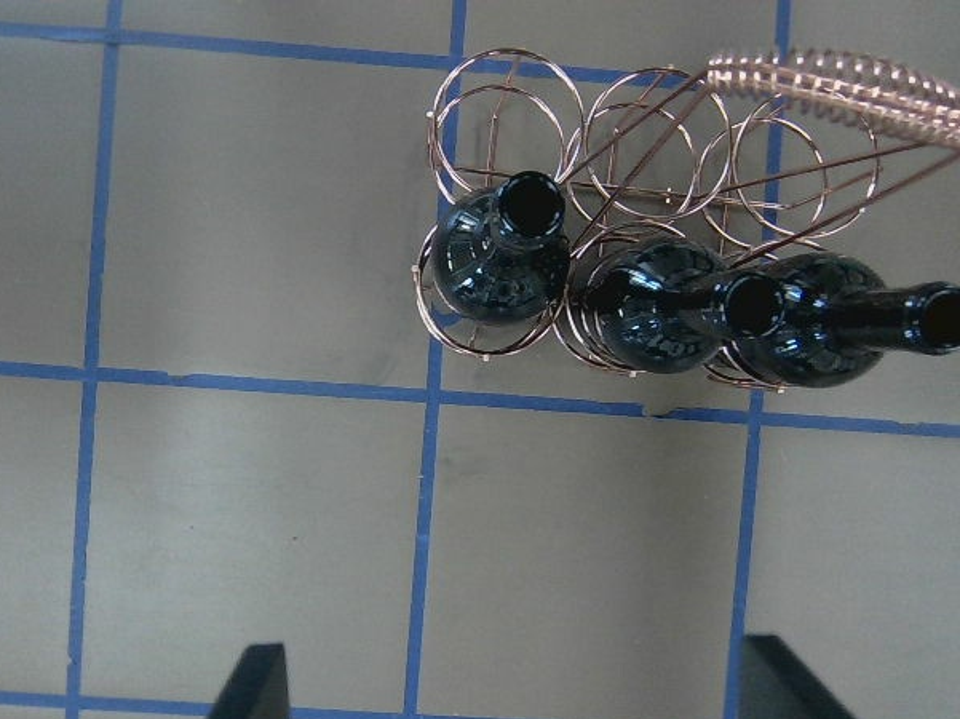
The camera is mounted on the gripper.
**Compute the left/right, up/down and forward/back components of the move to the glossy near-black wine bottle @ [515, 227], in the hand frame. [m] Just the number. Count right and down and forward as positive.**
0.011, -0.106, 0.128

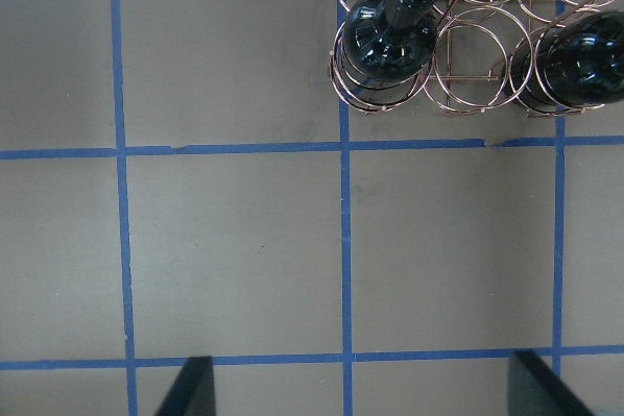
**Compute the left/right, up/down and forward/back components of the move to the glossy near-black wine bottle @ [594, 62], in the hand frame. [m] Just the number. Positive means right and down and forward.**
0.191, -0.133, 0.211

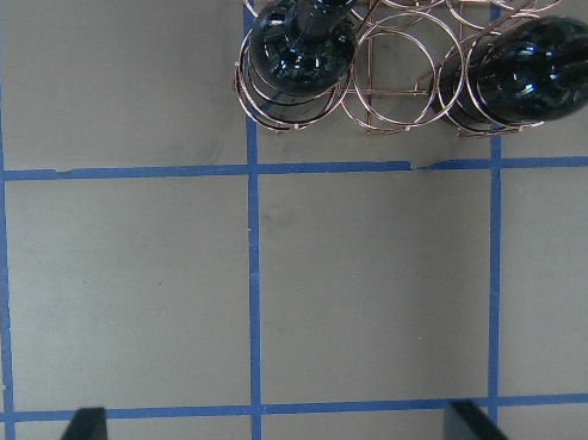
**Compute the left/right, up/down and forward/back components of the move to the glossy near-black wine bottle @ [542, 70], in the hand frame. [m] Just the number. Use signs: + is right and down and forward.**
0.191, -0.133, 0.211

